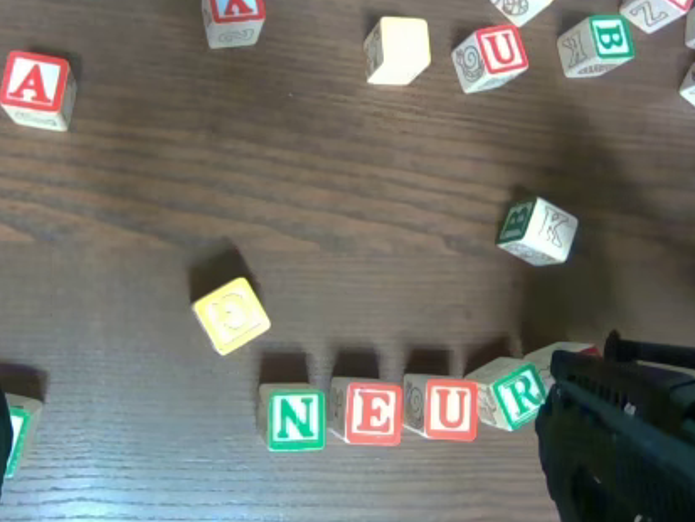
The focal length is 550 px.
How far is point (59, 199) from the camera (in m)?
0.300
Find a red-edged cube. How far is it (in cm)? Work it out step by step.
Pixel: (364, 399)
Endpoints: (366, 379), (366, 443)
Size in pixels = 443 − 379 = 64 px
Physical size ≈ 3.2 cm
Depth = focal length × physical size / size in pixels = 550 × 3.2 / 64 = 27.5 cm
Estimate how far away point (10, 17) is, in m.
0.311
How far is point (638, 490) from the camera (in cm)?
6.7
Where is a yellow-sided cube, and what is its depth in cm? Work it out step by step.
Pixel: (229, 312)
Endpoints: (218, 290), (246, 342)
Size in pixels = √((246 − 218)² + (342 − 290)²) = 59 px
Physical size ≈ 3.0 cm
Depth = focal length × physical size / size in pixels = 550 × 3.0 / 59 = 28.0 cm
